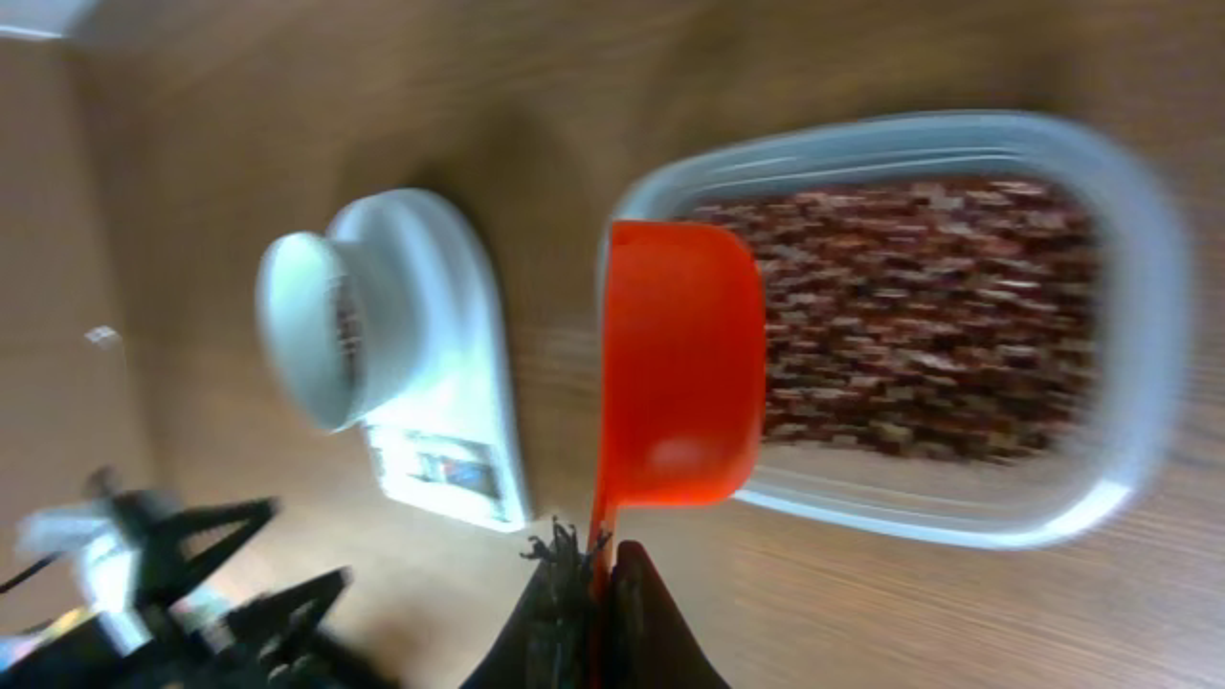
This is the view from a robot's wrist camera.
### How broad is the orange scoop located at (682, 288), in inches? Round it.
1 inch.

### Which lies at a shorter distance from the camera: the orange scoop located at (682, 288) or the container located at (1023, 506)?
The orange scoop.

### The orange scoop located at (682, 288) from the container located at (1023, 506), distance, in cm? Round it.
13 centimetres.

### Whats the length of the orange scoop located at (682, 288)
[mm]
48 millimetres.

